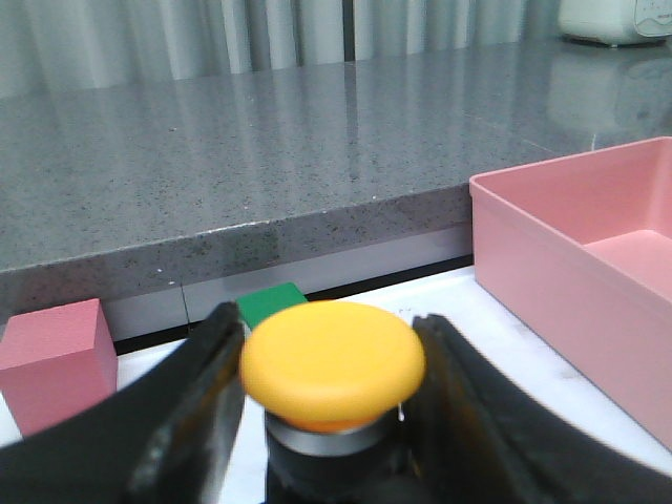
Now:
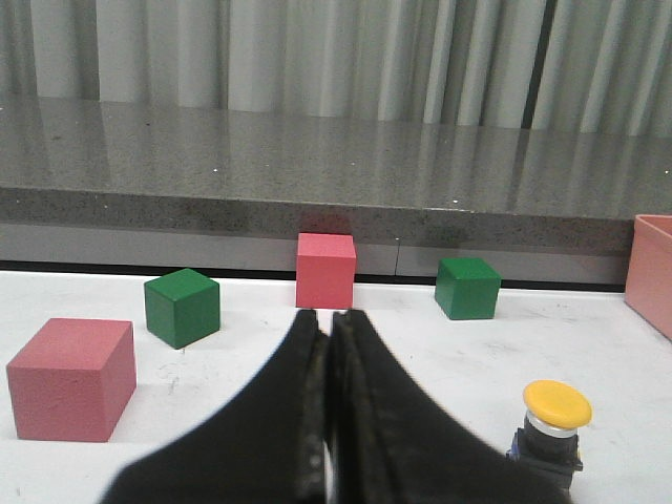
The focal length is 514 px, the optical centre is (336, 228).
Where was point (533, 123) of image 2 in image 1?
[357, 51]
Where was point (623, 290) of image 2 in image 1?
[474, 264]
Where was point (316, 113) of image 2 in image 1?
[90, 84]
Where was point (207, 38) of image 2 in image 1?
out of view
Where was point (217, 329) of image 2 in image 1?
out of view
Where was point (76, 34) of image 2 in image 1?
out of view
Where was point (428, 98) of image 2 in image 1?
[230, 42]
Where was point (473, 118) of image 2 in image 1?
[287, 56]
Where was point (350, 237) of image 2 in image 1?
[94, 303]
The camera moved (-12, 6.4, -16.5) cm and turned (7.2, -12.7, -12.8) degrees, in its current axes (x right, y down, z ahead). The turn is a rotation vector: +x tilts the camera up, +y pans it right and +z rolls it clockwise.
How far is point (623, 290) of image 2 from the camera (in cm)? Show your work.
Same point in image 1: (474, 264)
Lens distortion: small
Corrected for the turn = (474, 264) rotated by (-7.2, 12.7, 12.8) degrees = (589, 383)
Shift in y = 383 - 290 = 93 px
Pixels from centre = 383 - 228 = 155 px
Depth = (focal length · move down - pixels from centre · move ahead) / shift = (514 · 6.4 - 155 · (-16.5)) / 93 = (3289.6 - (-2557.5)) / 93 = 5847.1 / 93 = 62.9 cm
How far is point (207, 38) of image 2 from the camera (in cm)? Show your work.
Same point in image 1: out of view, so can't triangulate
Depth ≈ 113.1 cm
